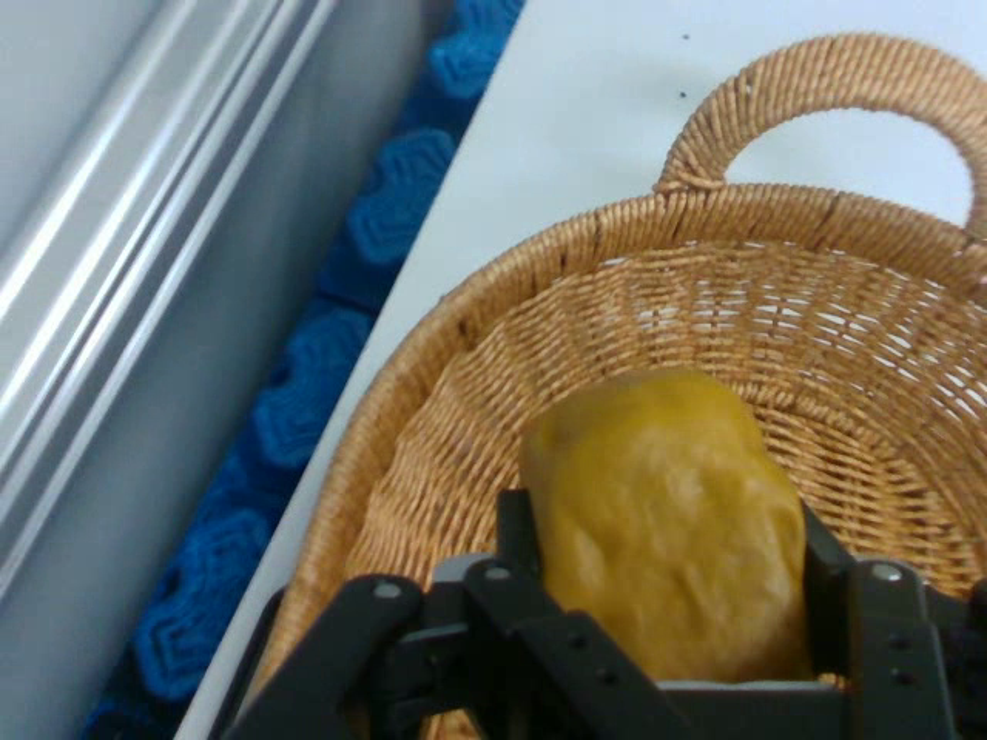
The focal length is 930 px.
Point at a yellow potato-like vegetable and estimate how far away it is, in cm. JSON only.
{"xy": [670, 523], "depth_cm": 15.3}
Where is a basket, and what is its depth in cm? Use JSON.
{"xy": [835, 304], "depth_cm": 33.7}
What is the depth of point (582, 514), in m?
0.156
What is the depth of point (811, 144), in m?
0.404
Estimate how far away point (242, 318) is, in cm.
73.1
